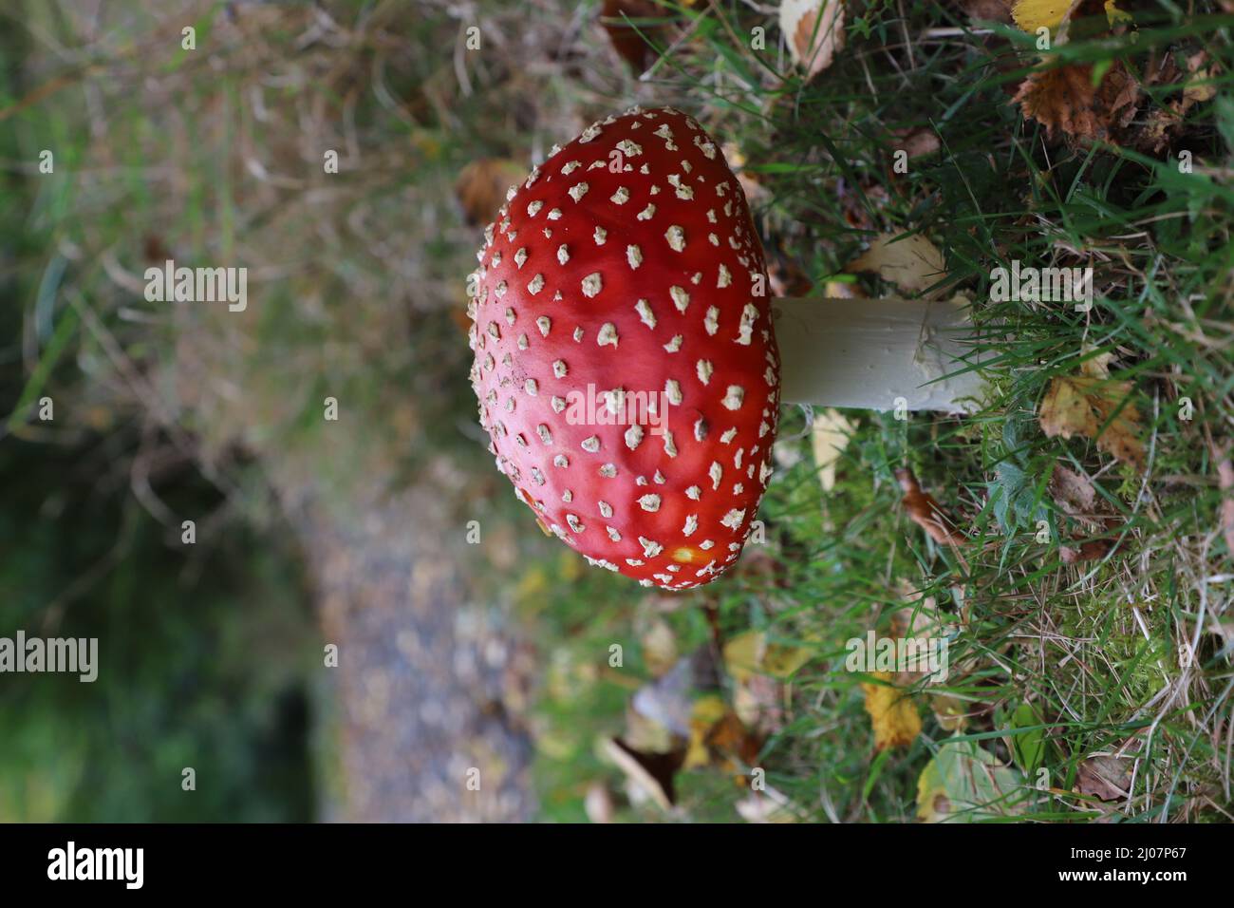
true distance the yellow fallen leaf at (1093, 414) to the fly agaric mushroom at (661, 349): 10.5 centimeters
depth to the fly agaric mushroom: 24.7 centimeters
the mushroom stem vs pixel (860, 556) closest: the mushroom stem
